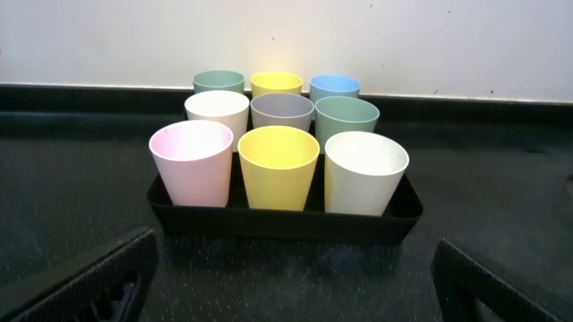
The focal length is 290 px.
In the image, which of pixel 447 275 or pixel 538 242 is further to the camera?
pixel 538 242

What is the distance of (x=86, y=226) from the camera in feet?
0.96

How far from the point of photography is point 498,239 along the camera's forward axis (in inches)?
11.85

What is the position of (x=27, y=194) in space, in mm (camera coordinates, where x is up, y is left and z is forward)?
(-38, 288, 328)

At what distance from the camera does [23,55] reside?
442 mm

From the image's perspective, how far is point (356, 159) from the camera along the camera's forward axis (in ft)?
0.98

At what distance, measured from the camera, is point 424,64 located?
1.549 ft

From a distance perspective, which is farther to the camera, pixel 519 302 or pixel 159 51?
pixel 159 51

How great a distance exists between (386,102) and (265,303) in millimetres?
387

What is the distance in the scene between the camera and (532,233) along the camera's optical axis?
0.31 meters

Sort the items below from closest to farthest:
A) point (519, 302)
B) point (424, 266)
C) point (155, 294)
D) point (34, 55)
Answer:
point (519, 302) < point (155, 294) < point (424, 266) < point (34, 55)

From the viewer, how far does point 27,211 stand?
30.5 centimetres

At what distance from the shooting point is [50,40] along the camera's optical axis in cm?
43.2

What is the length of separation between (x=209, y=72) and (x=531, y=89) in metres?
0.55

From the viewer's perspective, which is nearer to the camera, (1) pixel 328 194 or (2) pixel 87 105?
(1) pixel 328 194

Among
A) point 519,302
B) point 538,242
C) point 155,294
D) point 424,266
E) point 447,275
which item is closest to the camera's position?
point 519,302

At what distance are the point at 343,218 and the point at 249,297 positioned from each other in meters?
0.11

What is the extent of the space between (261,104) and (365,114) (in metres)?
0.13

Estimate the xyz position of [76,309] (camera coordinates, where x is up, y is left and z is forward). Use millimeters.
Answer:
(-32, 44, 62)

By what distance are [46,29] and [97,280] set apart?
51.6 centimetres

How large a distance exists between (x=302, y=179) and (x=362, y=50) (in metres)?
0.30

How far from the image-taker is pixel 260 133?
0.945ft

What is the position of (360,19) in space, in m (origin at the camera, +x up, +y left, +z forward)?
(0.212, -0.119, 0.430)
